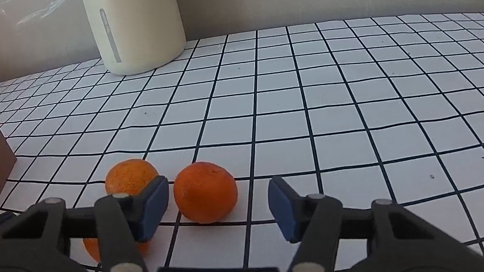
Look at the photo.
Operator: With the gripper opened to 8cm, will the small orange fruit at (204,188) fit between the fingers?
Robot: yes
Operator: What's the 3D distance the cream thermos jug at (130,3) to the small orange fruit at (204,188) (centimeters)?
Robot: 29.1cm
